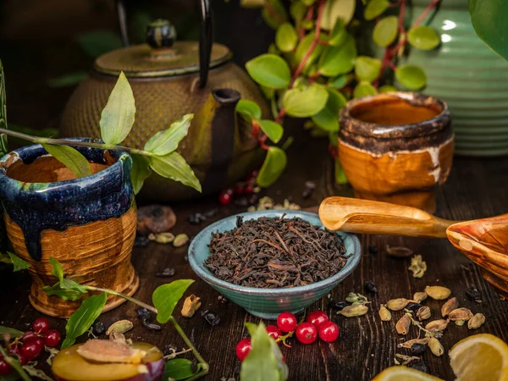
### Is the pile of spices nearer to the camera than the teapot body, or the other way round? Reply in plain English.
Closer: the pile of spices

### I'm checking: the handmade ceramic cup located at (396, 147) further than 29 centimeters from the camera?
Yes.

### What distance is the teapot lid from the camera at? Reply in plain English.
Estimated at 64.6 centimeters.

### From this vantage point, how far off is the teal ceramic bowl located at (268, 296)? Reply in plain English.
It's about 50.0 centimeters away.

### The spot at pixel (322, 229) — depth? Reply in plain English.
Approximately 56.4 centimeters.

